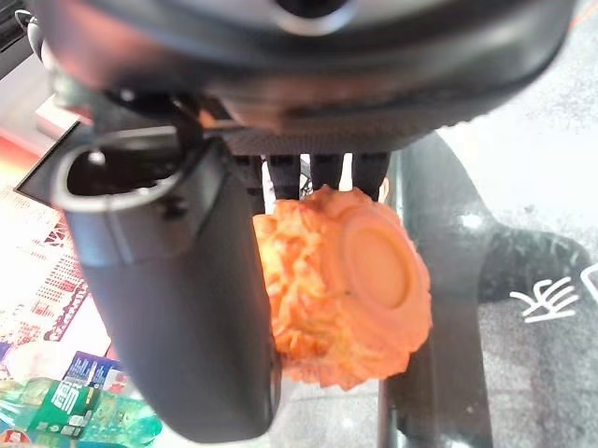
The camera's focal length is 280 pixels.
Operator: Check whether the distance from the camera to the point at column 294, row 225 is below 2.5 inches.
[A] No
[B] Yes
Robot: [A] No
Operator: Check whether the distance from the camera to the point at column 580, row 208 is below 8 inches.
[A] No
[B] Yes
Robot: [B] Yes
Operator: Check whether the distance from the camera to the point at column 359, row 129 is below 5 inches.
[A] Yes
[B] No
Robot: [A] Yes
